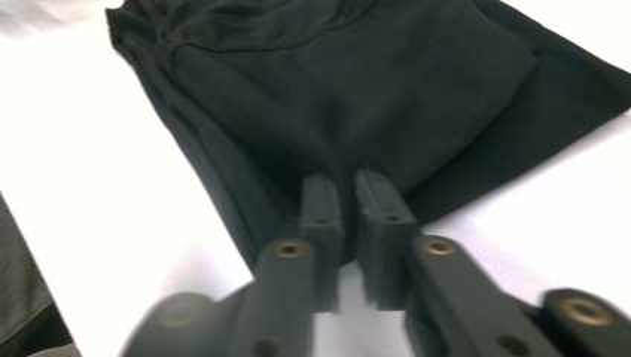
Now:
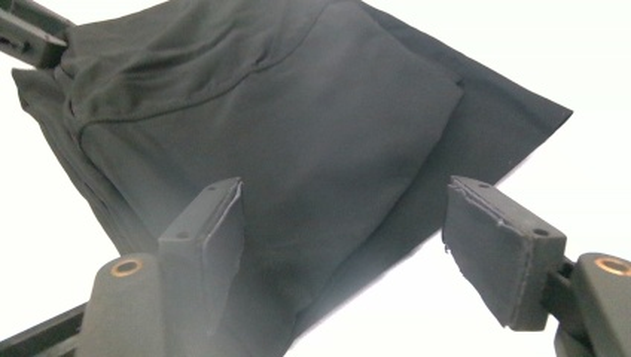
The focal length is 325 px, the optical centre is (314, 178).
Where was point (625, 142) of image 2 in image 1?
out of view
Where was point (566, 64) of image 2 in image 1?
out of view
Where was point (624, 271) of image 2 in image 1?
on the gripper
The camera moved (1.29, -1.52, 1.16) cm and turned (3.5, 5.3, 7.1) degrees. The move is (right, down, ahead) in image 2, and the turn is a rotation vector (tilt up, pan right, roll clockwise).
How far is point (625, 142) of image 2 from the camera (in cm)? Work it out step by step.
Same point in image 1: out of view, so can't triangulate
Estimated depth ≈ 14.4 cm
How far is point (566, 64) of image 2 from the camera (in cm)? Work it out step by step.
Same point in image 1: out of view, so can't triangulate
Estimated depth ≈ 17.5 cm
